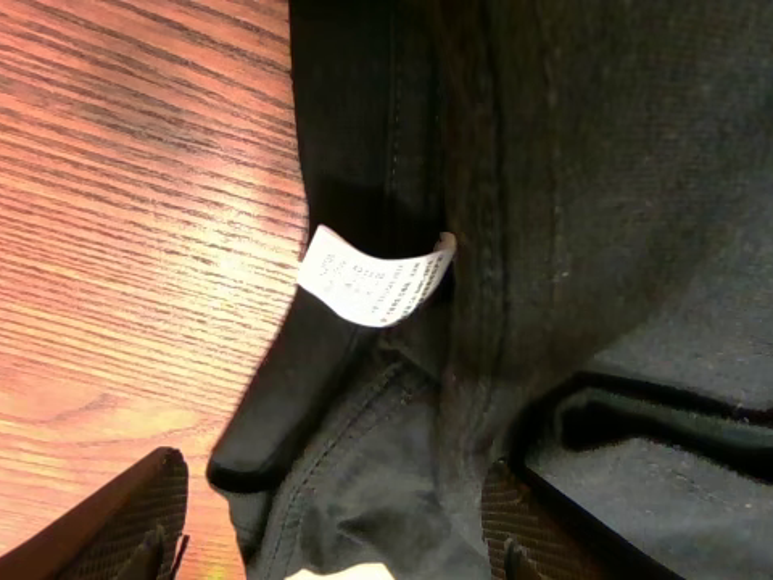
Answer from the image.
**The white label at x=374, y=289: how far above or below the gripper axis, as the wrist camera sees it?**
Jog 22 millimeters up.

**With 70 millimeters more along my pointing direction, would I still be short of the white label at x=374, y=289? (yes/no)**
no

